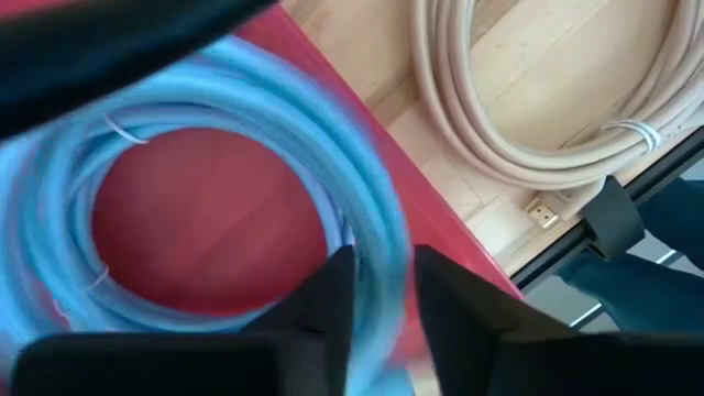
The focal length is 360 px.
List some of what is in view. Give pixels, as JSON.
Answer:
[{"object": "light-blue coiled cable", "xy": [220, 143]}]

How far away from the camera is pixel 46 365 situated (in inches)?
1.39

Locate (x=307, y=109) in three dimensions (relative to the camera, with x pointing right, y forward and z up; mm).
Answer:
(-13, 101, 26)

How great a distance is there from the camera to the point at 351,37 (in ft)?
0.483

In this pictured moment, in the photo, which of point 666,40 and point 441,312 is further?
point 666,40

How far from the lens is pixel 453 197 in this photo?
19.0cm

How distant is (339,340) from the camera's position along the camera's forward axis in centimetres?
7.3

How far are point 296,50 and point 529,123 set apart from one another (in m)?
0.120

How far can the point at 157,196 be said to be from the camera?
152 millimetres

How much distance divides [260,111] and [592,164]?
0.541 ft

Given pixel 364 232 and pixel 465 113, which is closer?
pixel 364 232

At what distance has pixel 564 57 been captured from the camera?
167 millimetres

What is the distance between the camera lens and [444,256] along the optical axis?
9.5 centimetres

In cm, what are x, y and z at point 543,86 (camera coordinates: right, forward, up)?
(9.2, 17.2, 5.6)

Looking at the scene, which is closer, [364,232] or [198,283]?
[364,232]

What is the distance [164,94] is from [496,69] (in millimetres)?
139

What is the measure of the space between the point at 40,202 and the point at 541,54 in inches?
8.26

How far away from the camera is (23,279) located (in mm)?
119
